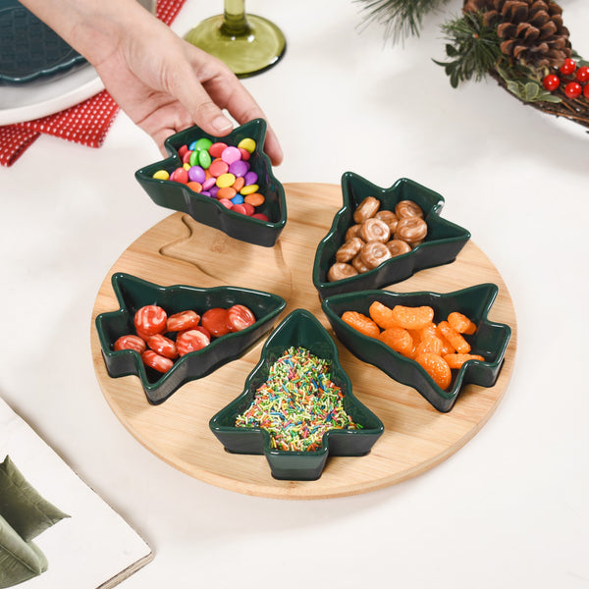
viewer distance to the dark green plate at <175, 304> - 78 cm
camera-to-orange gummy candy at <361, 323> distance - 75 cm
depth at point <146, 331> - 76 cm
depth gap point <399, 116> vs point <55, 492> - 26 cm
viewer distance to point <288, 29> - 106 cm
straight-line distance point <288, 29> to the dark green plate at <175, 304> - 40 cm
